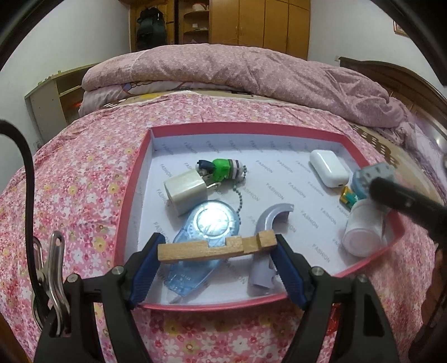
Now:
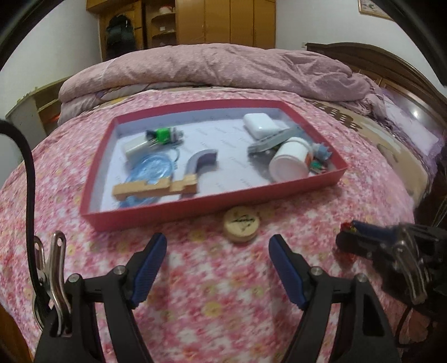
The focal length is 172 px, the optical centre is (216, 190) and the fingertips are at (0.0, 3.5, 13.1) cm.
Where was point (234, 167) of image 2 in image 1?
[306, 227]
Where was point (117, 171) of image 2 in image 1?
[156, 212]
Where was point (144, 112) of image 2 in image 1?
[190, 127]
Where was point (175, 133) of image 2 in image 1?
[239, 169]
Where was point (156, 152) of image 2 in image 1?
[212, 193]
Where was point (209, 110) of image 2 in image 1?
[269, 136]
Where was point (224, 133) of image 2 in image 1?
[290, 172]
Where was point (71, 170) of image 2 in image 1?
[89, 196]
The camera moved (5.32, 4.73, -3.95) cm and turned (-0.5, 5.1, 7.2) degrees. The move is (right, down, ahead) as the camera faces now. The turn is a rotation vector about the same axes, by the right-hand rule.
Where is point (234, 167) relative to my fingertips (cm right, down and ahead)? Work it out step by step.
Match in image 1: (306, 227)
Lens distortion: too large to triangulate
Depth ≈ 18.5 cm
Right of the camera = (x − centre x) × depth ÷ focal length = (234 − 216) × 18.5 ÷ 172 = 1.9 cm
Down from the camera = (y − centre y) × depth ÷ focal length = (167 − 190) × 18.5 ÷ 172 = -2.5 cm
From the fingertips = (right, down, depth) − fingertips = (1.9, -2.5, 18.5) − (0.0, 3.5, 13.1) = (1.9, -6.0, 5.4) cm
Is that point where the fingertips would close? no
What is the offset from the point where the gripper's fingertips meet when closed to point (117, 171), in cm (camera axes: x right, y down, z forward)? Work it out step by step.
Match in image 1: (156, 212)
Lens distortion: too large to triangulate
Depth ≈ 17.4 cm
Right of the camera ≈ -11.5 cm
Down from the camera ≈ -2.3 cm
From the fingertips = (right, down, depth) − fingertips = (-11.5, -2.3, 17.4) − (0.0, 3.5, 13.1) = (-11.5, -5.8, 4.3) cm
Is that point where the fingertips would close? no
